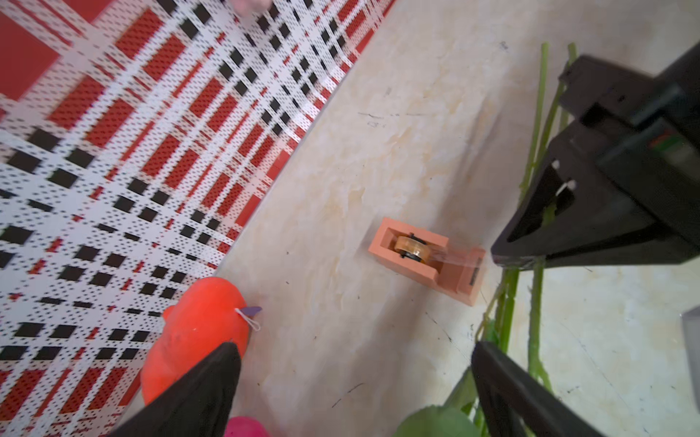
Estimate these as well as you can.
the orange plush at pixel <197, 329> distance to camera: 0.301 m
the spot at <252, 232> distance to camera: 0.472 m
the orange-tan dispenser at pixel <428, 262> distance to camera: 0.259 m
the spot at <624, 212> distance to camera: 0.102 m
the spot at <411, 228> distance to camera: 0.268 m
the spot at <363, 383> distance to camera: 0.275 m
